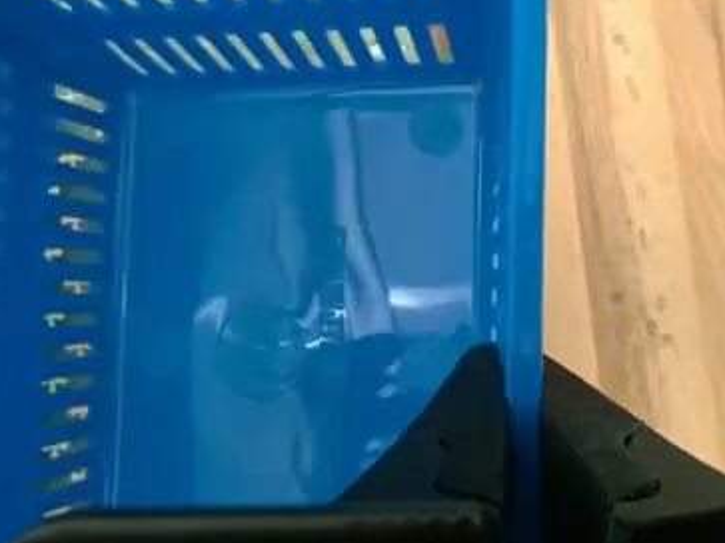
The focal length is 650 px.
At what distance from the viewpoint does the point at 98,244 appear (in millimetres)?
190

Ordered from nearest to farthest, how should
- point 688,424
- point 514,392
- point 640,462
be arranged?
1. point 640,462
2. point 514,392
3. point 688,424

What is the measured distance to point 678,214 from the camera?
0.892 ft

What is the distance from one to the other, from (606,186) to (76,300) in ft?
0.705

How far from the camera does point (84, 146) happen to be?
0.187 m

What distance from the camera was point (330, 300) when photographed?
173 millimetres

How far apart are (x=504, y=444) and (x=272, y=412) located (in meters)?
0.114

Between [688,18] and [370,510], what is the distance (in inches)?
12.17

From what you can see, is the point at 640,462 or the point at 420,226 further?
the point at 420,226

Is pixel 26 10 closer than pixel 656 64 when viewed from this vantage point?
Yes

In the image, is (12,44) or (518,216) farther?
(12,44)

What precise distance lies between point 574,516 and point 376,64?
128mm

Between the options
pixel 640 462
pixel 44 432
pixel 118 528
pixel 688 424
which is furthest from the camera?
pixel 688 424

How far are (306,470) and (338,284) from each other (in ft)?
0.160

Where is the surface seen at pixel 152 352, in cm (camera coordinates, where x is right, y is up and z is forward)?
(-5.7, -2.2, 18.8)

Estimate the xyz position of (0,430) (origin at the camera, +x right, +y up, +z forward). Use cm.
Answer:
(-8.6, -3.8, 16.8)

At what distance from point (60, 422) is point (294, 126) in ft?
0.328

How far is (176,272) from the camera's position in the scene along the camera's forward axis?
0.614 feet

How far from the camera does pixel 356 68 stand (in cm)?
16.9

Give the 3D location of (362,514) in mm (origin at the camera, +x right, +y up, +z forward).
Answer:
(0, -13, 36)

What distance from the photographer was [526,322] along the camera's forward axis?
3.37 inches

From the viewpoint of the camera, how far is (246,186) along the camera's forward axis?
7.18 inches

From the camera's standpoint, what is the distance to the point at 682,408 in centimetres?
26.7
